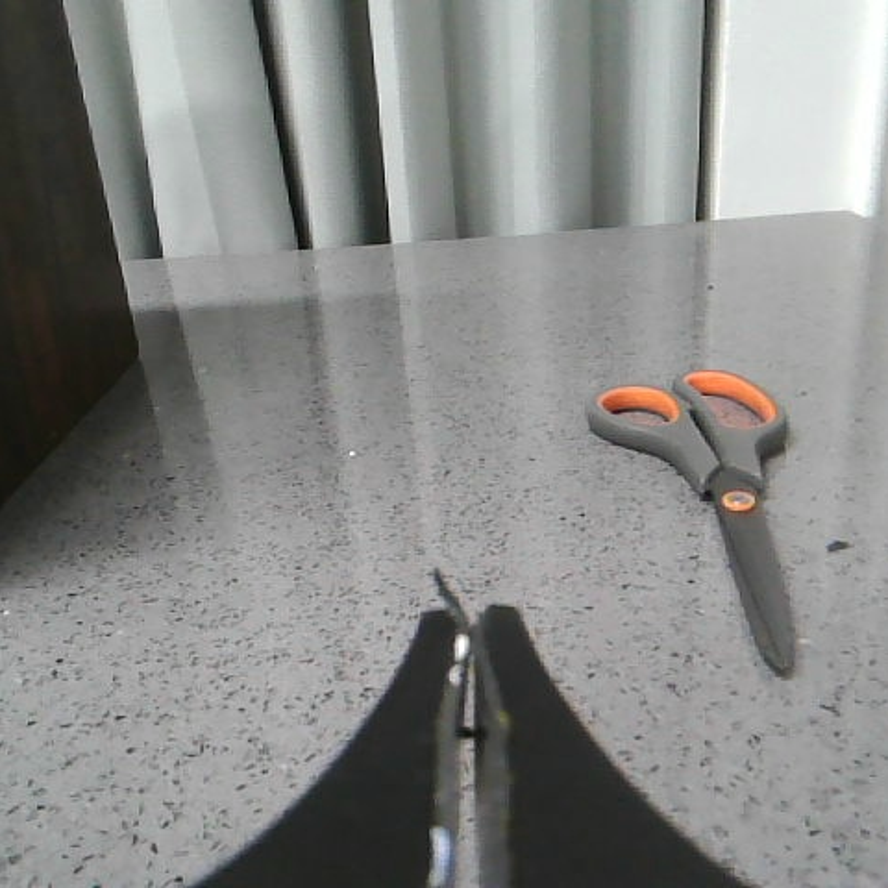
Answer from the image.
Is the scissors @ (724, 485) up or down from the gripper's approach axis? Down.
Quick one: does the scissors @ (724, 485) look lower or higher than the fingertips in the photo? Higher.
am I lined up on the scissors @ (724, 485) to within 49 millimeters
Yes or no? No.
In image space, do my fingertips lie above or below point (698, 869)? Above.
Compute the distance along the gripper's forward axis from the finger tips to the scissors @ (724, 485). 188 millimeters.
